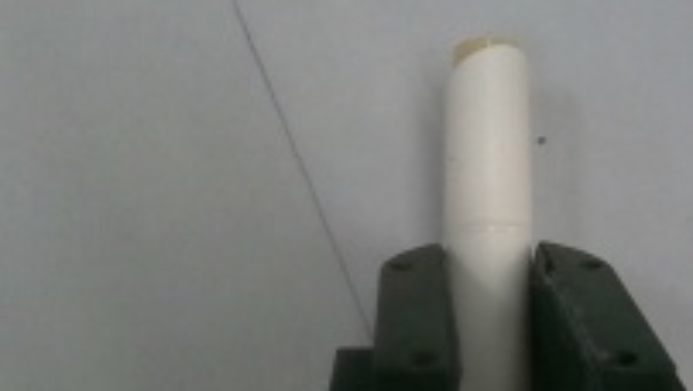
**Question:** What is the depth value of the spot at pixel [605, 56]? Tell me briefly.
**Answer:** I'd estimate 12.4 cm.

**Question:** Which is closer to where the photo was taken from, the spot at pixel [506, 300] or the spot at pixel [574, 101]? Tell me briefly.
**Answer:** Going with the spot at pixel [506, 300].

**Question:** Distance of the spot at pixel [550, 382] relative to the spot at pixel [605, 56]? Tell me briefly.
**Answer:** I get 6.7 cm.

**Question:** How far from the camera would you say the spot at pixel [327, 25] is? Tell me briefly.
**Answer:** The depth is 13.2 cm.

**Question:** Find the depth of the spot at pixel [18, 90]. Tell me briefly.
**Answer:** The depth is 13.6 cm.

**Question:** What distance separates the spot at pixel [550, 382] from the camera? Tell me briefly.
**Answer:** I'd say 7.8 cm.

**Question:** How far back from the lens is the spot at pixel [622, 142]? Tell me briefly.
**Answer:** Estimated at 11.9 cm.

